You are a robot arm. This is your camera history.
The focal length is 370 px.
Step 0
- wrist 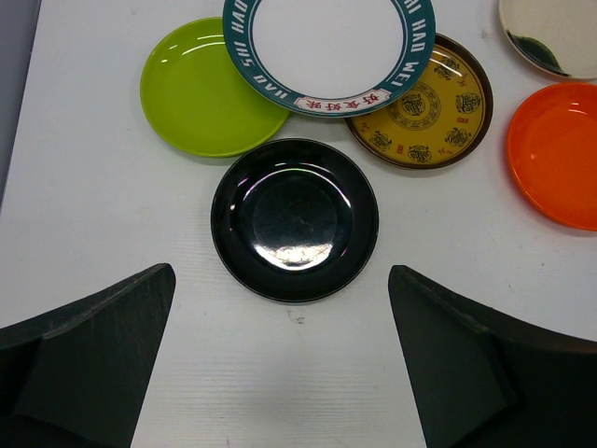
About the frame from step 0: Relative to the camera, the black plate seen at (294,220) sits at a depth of 336 millimeters.
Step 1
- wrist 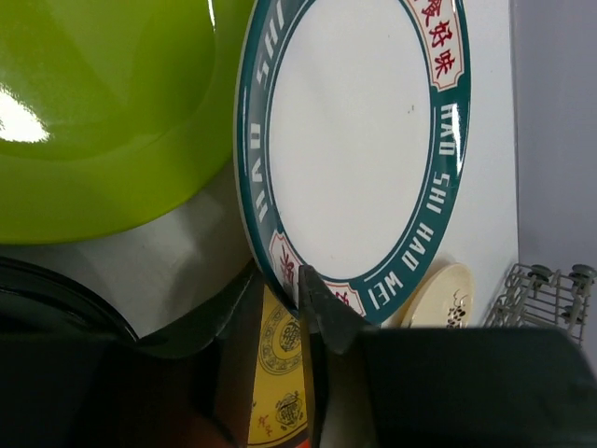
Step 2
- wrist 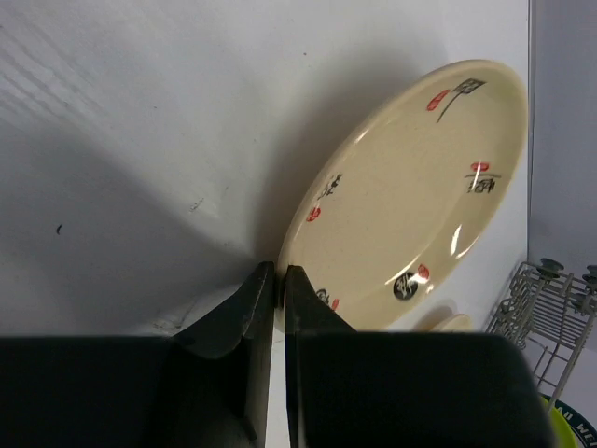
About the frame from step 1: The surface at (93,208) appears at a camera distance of 124 millimeters.
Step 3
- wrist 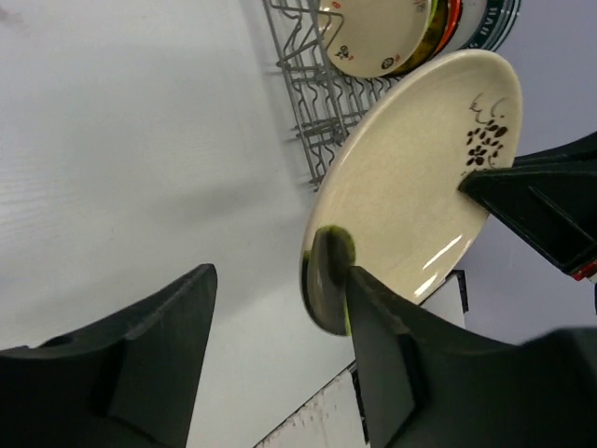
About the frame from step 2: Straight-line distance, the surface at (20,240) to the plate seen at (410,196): 166 millimeters.
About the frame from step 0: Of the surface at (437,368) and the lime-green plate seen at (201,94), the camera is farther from the lime-green plate seen at (201,94).
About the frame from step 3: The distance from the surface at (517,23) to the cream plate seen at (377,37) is 314 millimeters.
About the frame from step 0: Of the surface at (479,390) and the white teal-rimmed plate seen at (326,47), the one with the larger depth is the white teal-rimmed plate seen at (326,47).
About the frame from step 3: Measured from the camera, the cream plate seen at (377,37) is 475 millimeters away.
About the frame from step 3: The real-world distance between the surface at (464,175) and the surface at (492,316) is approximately 683 millimeters.
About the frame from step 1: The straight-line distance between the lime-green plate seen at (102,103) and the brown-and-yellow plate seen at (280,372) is 176 millimeters.
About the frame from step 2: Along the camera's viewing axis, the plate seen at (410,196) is 192 millimeters out.
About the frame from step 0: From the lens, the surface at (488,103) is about 352 millimeters away.
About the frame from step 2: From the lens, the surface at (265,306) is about 115 millimeters away.
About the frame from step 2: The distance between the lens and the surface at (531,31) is 265 millimeters.
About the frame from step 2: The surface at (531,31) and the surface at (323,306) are 289 millimeters apart.
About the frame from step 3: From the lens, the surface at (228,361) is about 381 millimeters away.
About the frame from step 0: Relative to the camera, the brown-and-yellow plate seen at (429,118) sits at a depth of 360 millimeters.
